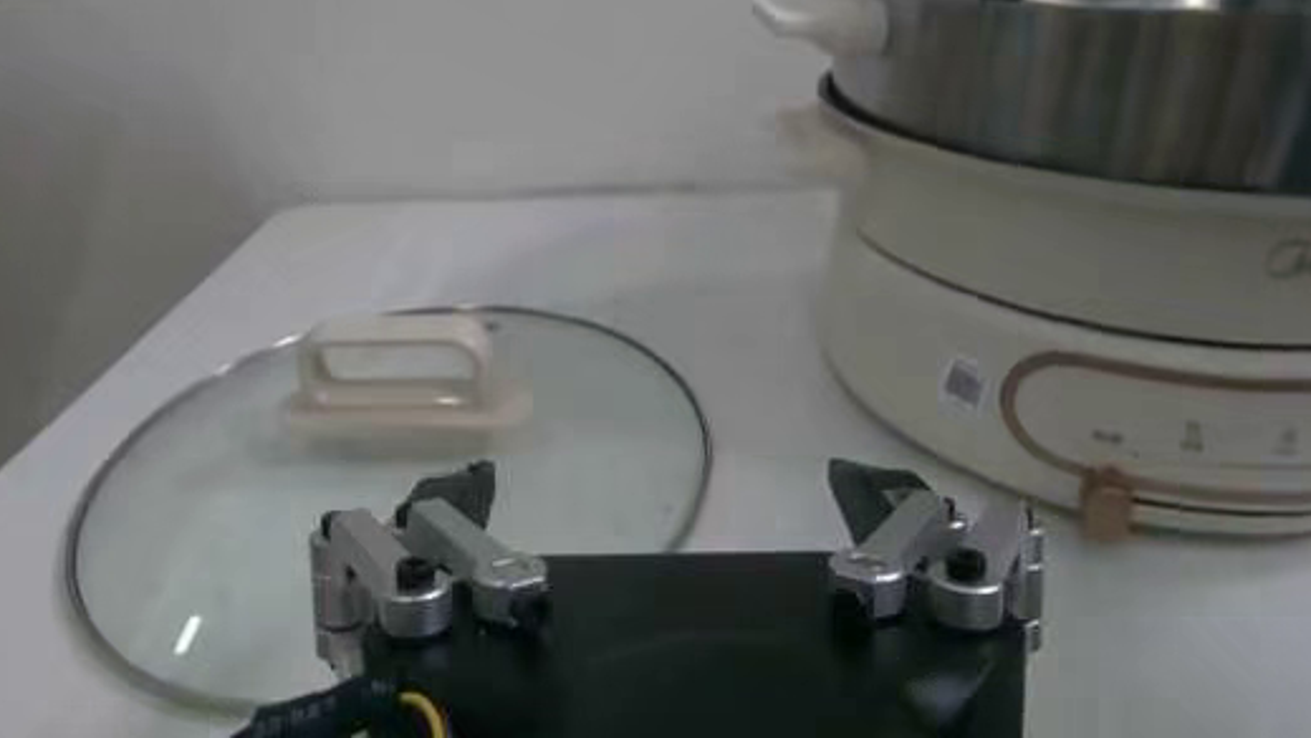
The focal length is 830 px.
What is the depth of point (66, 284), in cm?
75.6
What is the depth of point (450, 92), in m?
0.686
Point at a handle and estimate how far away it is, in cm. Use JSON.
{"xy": [824, 13], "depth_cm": 34.2}
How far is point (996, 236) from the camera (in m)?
0.313
